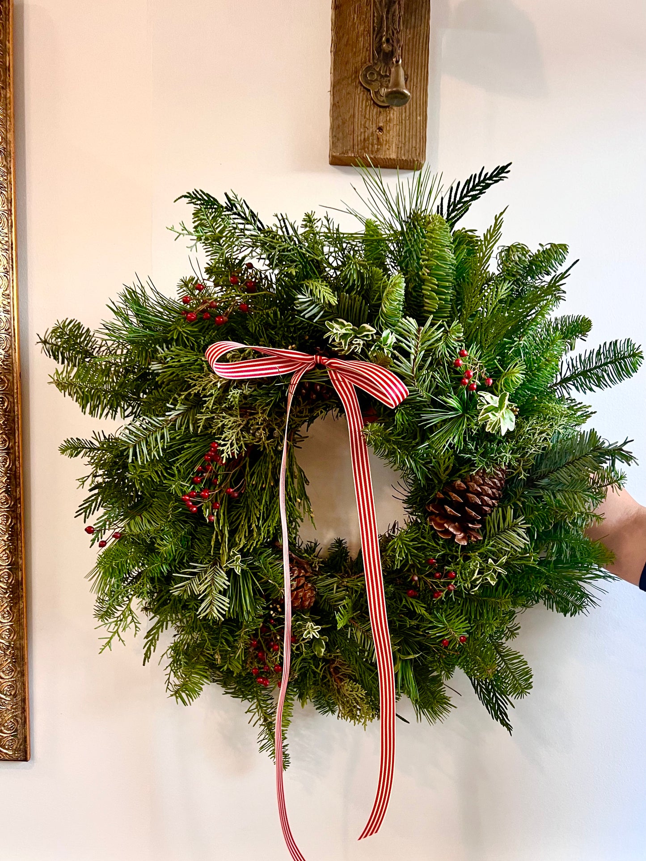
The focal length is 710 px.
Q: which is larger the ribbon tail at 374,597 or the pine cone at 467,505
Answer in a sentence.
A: That's the ribbon tail.
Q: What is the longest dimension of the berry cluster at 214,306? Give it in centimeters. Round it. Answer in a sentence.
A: I'd put the berry cluster at 214,306 at 8 centimetres.
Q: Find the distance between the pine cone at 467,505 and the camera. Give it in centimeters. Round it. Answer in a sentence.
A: The camera is 68 centimetres from the pine cone at 467,505.
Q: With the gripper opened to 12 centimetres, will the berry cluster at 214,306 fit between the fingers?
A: Yes.
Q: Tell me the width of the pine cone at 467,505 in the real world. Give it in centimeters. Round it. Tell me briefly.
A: About 6 centimetres across.
